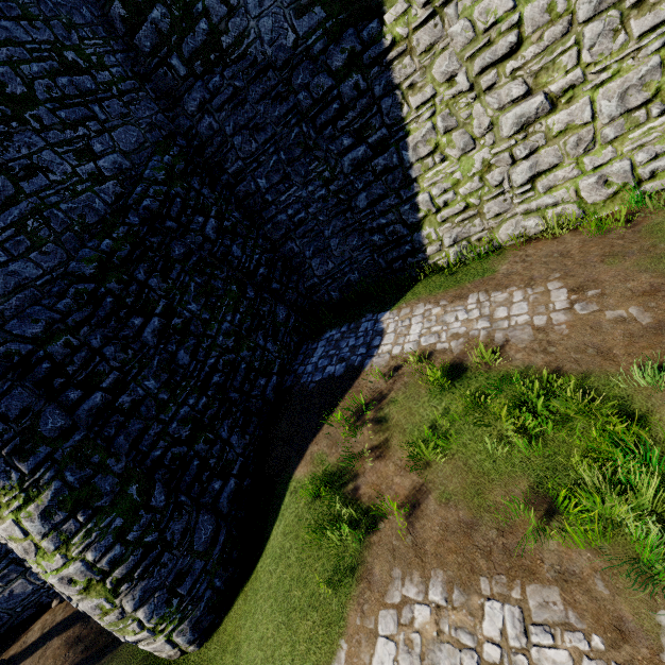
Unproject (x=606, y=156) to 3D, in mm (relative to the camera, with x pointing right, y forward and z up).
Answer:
(5544, 6896, 3567)

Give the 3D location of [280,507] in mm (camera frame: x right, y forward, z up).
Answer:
(-968, 6388, -3276)

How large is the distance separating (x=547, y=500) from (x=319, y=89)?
9285 millimetres

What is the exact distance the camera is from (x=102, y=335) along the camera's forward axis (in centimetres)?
635

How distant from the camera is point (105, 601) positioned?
5121 millimetres

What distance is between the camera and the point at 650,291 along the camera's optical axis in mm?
5397

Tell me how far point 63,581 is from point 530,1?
12.3 meters

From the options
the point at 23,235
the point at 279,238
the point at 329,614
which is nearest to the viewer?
the point at 329,614

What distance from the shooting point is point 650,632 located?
3.23 m

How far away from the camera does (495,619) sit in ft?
12.5

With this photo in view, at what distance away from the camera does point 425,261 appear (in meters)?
9.23

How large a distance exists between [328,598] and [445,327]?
5204 millimetres

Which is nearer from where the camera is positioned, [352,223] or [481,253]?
[481,253]

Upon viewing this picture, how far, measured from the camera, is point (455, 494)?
16.5ft

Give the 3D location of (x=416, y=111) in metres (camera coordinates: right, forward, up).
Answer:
(1.91, 7.67, 5.01)

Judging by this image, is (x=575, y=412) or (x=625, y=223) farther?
(x=625, y=223)

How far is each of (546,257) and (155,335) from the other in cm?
836

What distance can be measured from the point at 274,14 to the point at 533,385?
936cm

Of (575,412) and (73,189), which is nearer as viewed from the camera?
(575,412)

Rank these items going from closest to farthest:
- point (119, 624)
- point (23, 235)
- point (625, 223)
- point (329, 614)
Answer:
point (329, 614)
point (119, 624)
point (23, 235)
point (625, 223)

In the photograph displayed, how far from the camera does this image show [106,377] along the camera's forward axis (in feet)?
20.2

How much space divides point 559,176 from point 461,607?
8104 mm

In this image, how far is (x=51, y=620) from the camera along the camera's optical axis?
8.10 metres
